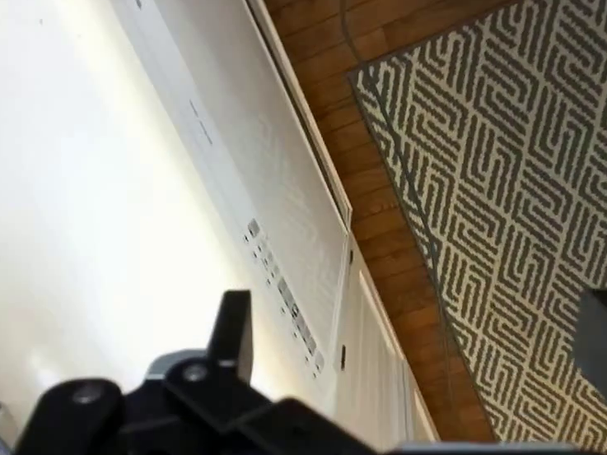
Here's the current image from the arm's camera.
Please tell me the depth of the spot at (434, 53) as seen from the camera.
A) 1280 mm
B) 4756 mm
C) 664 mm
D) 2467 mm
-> A
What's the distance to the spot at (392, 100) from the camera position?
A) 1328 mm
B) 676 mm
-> A
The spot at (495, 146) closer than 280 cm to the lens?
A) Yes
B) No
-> A
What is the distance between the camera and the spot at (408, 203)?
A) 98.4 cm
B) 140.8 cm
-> B
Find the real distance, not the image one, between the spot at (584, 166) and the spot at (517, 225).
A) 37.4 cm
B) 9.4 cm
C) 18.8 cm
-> C
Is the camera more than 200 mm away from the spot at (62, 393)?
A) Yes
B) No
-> B
